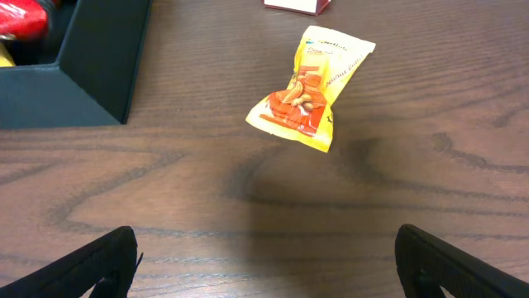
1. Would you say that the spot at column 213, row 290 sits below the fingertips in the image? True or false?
True.
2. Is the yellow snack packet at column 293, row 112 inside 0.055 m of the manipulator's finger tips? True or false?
False.
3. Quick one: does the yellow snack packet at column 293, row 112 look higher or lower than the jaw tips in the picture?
Higher.
